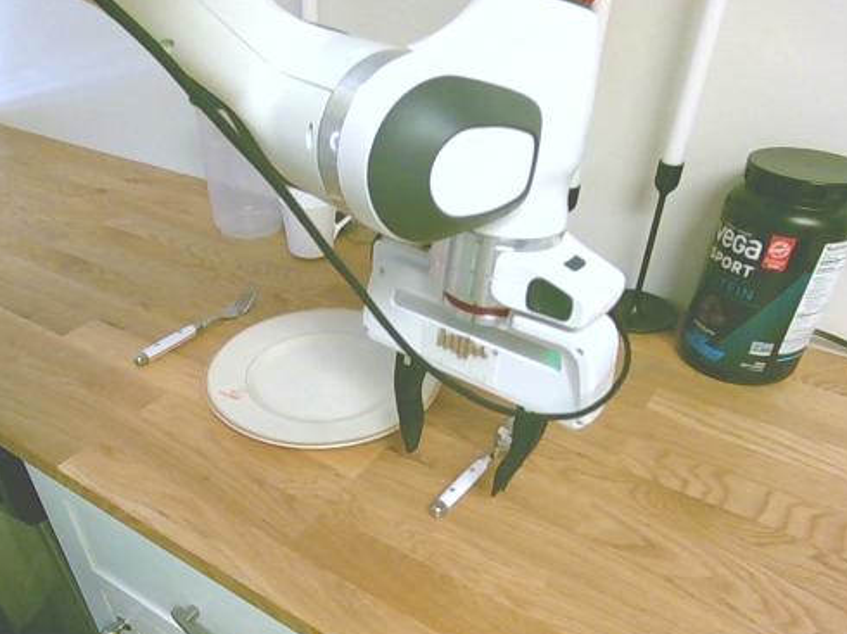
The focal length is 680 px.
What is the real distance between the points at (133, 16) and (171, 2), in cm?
2.0
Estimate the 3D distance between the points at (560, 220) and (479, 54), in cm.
12.2
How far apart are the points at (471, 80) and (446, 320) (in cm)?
19.2
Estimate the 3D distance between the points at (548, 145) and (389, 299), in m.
0.175
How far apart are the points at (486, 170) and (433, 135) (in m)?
0.039
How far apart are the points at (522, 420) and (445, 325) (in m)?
0.090
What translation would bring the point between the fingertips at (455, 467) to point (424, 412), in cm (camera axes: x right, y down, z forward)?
-2.7, -4.7, 0.0
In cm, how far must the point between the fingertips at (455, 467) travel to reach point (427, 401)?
6.1
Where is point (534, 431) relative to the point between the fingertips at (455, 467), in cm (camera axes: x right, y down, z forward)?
5.2, -3.3, -6.9
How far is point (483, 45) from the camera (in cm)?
34.9
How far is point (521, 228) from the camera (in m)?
0.419
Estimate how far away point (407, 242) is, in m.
0.371
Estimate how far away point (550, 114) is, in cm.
38.0
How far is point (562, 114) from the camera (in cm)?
38.3
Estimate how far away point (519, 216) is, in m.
0.414
